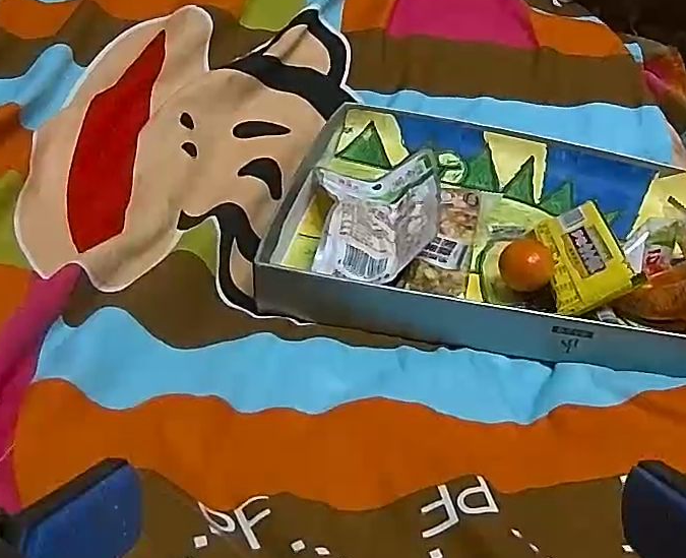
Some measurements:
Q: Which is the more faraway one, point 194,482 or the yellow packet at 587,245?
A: yellow packet at 587,245
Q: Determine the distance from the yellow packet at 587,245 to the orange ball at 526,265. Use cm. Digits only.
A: 4.5
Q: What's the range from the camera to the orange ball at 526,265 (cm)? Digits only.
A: 45.1
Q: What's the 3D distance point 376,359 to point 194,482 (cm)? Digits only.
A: 14.7
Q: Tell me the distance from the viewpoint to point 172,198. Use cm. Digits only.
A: 47.7
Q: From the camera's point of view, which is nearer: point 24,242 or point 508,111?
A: point 24,242
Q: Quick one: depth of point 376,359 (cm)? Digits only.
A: 40.1
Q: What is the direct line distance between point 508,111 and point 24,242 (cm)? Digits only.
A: 43.3
